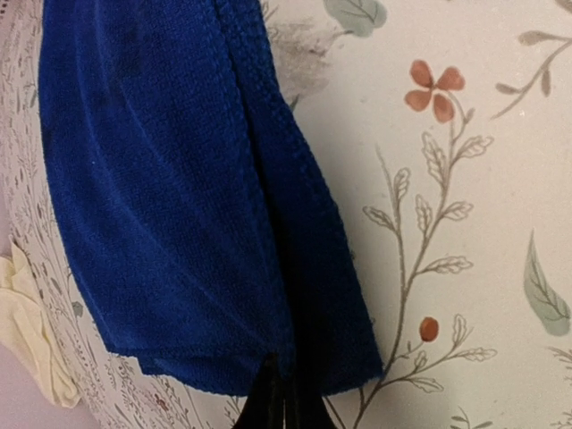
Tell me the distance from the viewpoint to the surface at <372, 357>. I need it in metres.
0.082 m

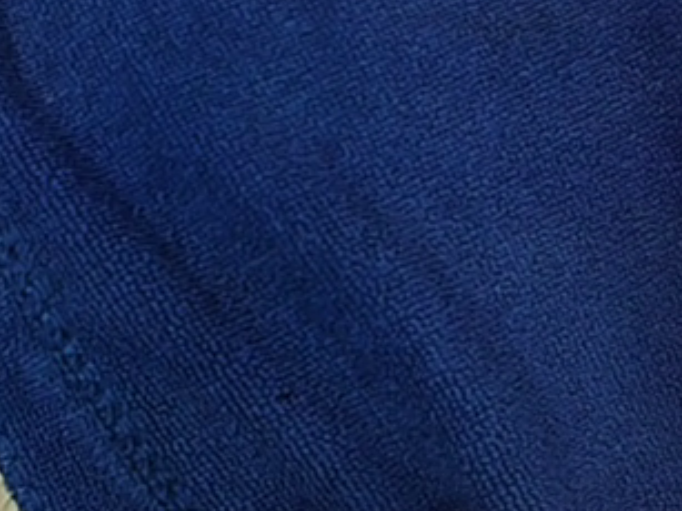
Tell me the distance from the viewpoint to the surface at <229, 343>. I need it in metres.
0.110 m

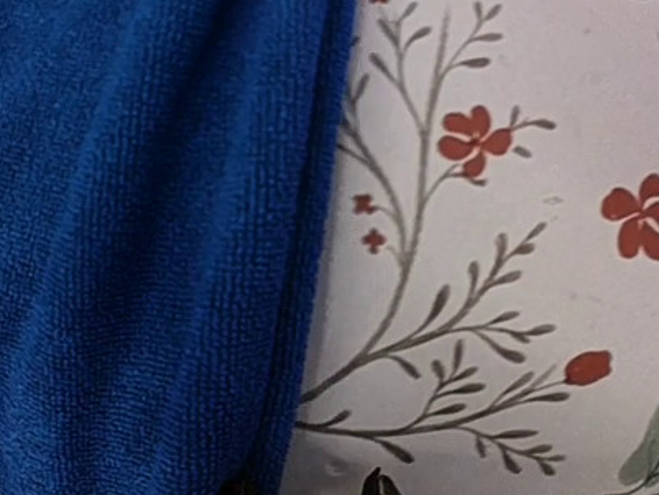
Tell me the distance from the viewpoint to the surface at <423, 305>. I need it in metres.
0.097 m

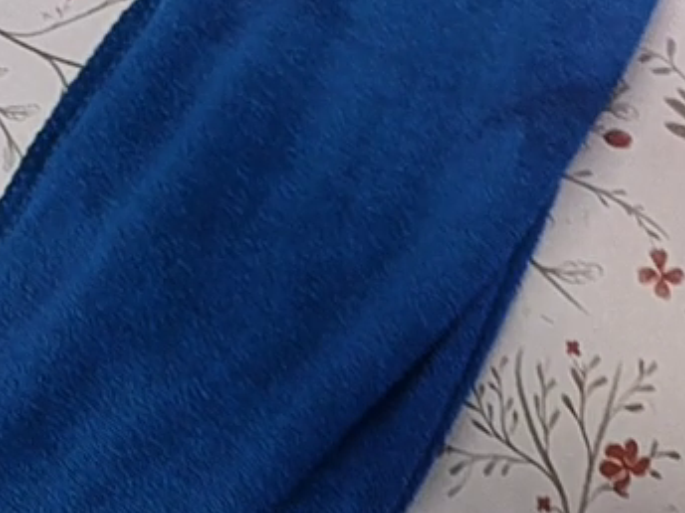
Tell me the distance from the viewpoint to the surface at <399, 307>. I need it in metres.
0.164 m

